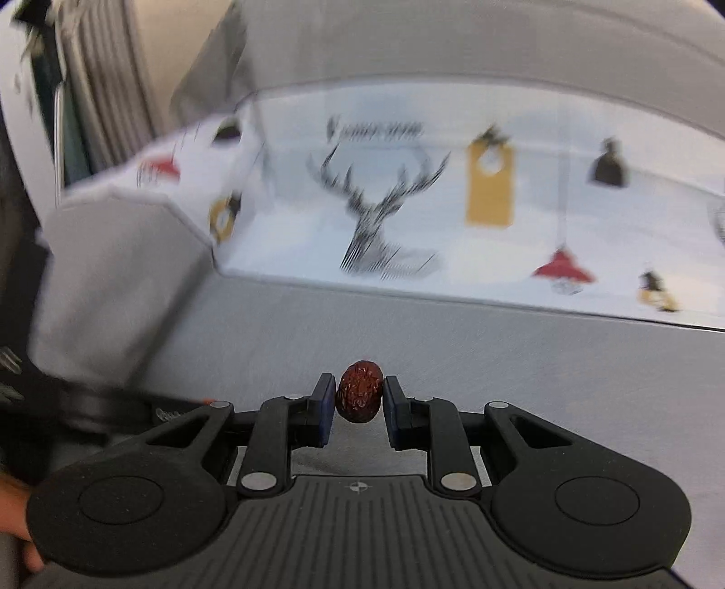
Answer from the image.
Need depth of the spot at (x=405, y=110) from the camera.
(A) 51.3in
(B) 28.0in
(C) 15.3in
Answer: (C)
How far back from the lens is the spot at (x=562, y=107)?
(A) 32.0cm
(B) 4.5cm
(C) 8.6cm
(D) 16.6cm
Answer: (A)
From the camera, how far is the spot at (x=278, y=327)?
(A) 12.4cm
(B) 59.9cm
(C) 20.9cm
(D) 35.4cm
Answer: (D)
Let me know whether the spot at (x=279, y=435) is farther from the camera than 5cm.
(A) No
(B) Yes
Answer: (B)
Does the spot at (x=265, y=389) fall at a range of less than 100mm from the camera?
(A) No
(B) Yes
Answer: (A)
